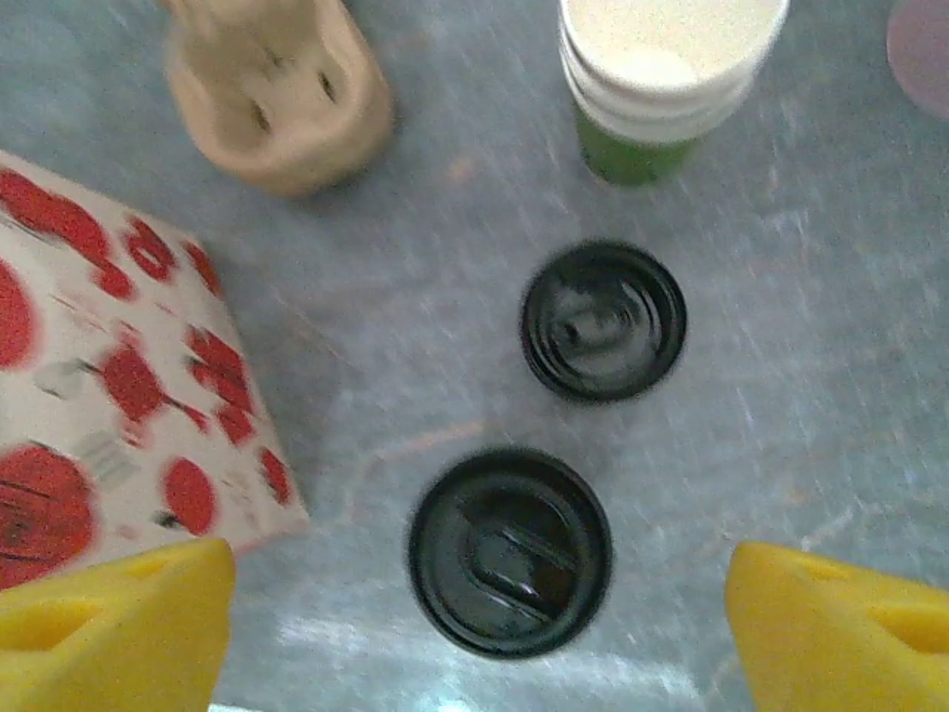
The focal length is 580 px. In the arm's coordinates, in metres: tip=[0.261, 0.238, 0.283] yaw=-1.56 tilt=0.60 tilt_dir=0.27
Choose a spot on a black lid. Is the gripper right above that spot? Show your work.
Black lid: pixel (509, 542)
Spot straight below the gripper: (544, 481)
Offset right in the image: about -0.014 m
Offset up in the image: about -0.024 m
Image right, in the arm's axes = (cos(yaw), sin(yaw)) = (cos(-1.56), sin(-1.56)) = (0.011, -1.000)
Image up, in the arm's axes = (-sin(yaw), cos(yaw)) = (1.000, 0.011)
Move = offset right * image right + offset up * image up = -0.014 * (0.011, -1.000) + (-0.024) * (1.000, 0.011) = (-0.024, 0.014) m
New position = tip + move = (0.261, 0.238) + (-0.024, 0.014) = (0.237, 0.252) m
Length of the move = sqrt((-0.024)^2 + 0.014^2) = 0.028 m
Lined up (within 0.02 m)? 0.028 >= 0.02, so no
